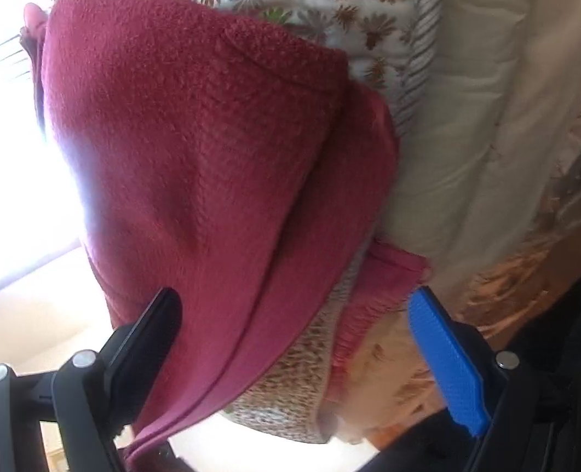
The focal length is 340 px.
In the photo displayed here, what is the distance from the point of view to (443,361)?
0.088 metres

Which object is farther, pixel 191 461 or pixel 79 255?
pixel 79 255

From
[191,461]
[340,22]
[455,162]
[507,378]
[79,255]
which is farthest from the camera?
[79,255]

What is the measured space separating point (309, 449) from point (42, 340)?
8.900 feet

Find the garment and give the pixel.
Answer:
(206, 153)

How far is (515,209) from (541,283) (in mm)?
495

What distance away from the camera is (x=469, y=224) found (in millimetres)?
247

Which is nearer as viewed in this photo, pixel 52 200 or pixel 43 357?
pixel 52 200

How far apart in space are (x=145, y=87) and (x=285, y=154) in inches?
2.78

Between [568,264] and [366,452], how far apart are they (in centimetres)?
220.8

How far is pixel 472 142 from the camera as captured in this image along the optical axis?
176mm

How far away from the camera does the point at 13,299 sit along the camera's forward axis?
7.181 feet

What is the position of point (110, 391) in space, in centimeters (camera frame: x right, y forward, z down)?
(-4.6, 7.1, 4.1)

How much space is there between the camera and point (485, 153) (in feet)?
0.620

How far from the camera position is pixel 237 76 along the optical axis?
0.339 ft

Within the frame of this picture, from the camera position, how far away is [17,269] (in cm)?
210.7

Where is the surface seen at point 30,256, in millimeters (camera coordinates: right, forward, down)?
(-2152, 2179, 229)

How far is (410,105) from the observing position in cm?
12.8
